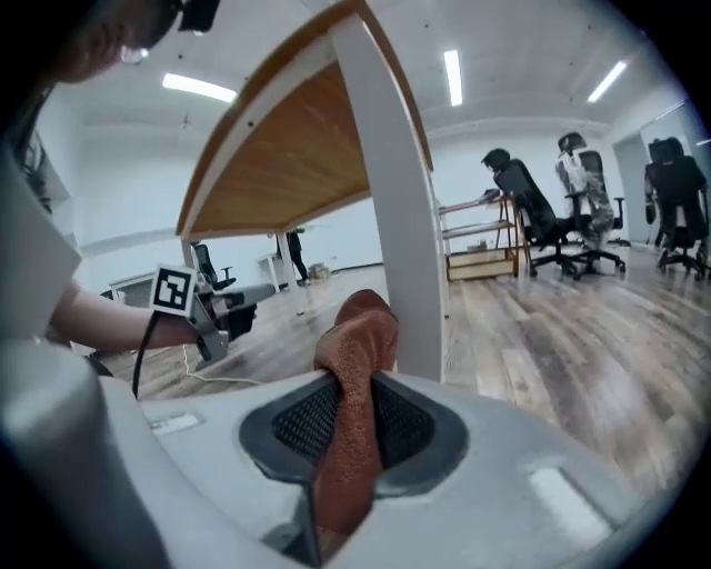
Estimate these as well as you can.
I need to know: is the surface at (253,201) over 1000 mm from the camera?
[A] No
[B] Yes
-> A
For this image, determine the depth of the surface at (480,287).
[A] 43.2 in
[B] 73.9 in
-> A
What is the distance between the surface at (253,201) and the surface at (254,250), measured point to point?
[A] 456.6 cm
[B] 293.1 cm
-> B
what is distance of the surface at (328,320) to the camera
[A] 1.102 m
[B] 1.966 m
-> A
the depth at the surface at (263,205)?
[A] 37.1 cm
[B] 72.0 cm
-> B
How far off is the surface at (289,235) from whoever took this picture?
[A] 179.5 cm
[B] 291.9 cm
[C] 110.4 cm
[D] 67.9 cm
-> B
